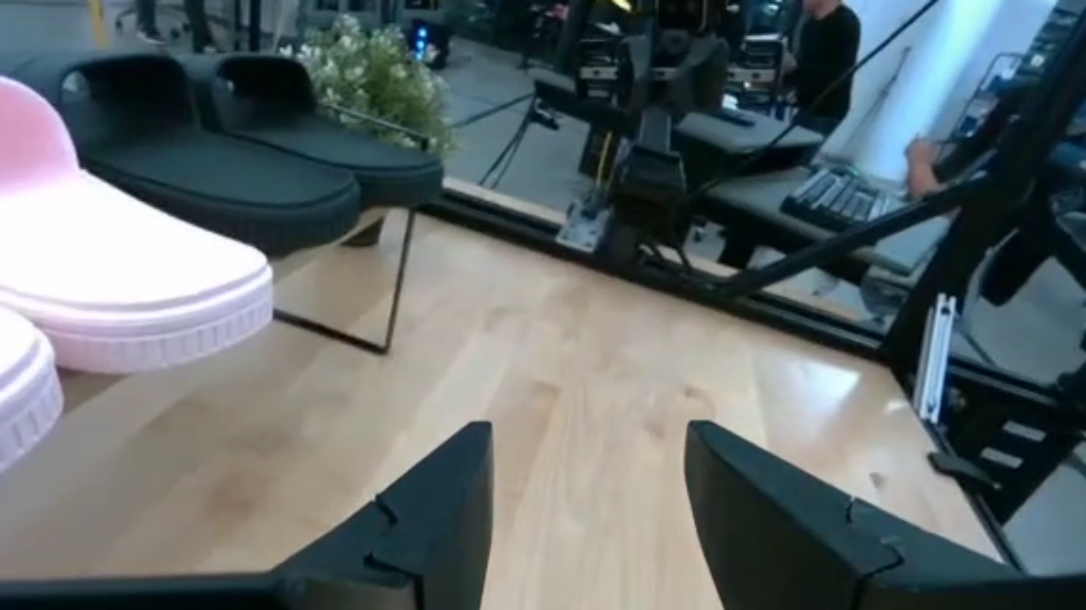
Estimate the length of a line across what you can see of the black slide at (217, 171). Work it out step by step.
True size ≈ 16.6 cm
Edge pixels: (36, 53), (326, 242)
Size in pixels = √((326 - 36)² + (242 - 53)²) = 346 px
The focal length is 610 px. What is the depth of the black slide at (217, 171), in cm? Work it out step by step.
Distance = focal length · true size / size in pixels = 610 · 16.6 / 346 = 29.3 cm
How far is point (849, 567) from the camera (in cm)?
5.9
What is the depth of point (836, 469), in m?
0.53
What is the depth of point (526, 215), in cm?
84.4
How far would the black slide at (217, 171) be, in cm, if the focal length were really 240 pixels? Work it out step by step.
Distance = focal length · true size / size in pixels = 240 · 16.6 / 346 = 11.5 cm
